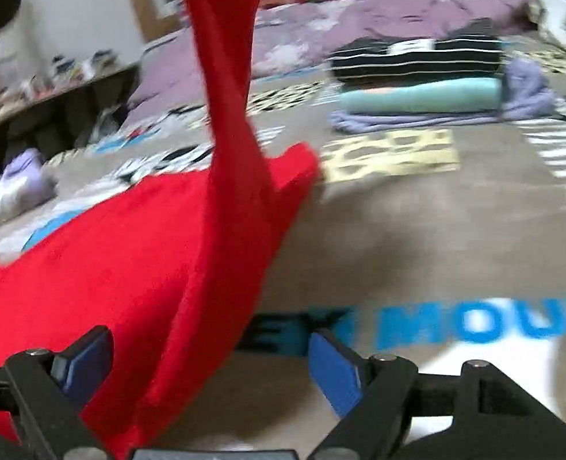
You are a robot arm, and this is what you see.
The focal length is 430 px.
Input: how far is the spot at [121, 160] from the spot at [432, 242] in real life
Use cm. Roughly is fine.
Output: approx. 65 cm
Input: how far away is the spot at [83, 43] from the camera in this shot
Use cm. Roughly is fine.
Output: approx. 197 cm
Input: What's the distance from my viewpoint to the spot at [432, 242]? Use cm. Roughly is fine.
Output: approx. 25 cm
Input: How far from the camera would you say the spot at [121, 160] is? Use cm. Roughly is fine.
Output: approx. 75 cm
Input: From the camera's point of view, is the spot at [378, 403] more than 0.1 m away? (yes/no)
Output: no
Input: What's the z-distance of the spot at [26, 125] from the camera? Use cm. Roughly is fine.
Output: approx. 193 cm
